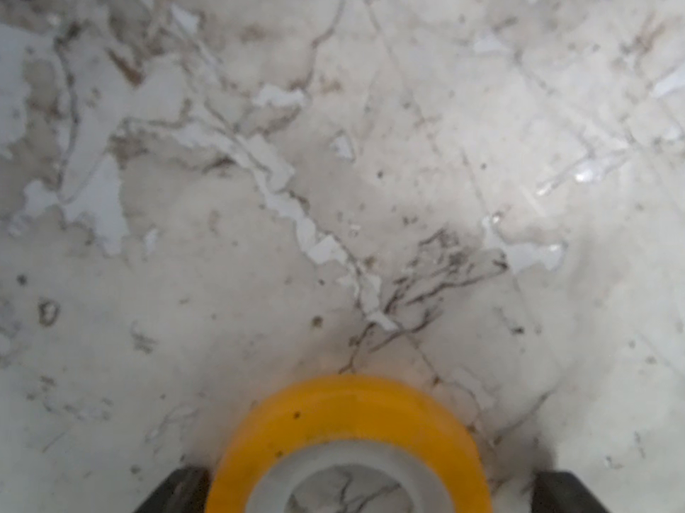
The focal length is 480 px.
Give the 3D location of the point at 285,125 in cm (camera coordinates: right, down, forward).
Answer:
(-0.9, -2.0, 7.5)

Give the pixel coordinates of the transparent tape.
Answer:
[348, 506]

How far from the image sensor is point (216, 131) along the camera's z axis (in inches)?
2.99

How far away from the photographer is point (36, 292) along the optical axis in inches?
3.40

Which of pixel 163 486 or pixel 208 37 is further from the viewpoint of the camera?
pixel 163 486

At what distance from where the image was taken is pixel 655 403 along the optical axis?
9.1 centimetres

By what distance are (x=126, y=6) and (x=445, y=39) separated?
0.156 feet

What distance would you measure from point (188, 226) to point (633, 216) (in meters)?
0.075

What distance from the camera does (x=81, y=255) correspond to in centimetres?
8.4

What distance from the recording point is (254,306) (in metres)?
0.086

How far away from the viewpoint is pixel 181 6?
0.069 metres

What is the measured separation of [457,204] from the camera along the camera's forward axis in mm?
79

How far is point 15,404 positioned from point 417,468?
75mm

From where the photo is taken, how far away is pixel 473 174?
7.7 cm

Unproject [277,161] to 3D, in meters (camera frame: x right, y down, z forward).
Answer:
(-0.010, -0.015, 0.077)

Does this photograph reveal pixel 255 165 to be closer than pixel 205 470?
Yes

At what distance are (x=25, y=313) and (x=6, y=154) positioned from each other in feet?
0.087
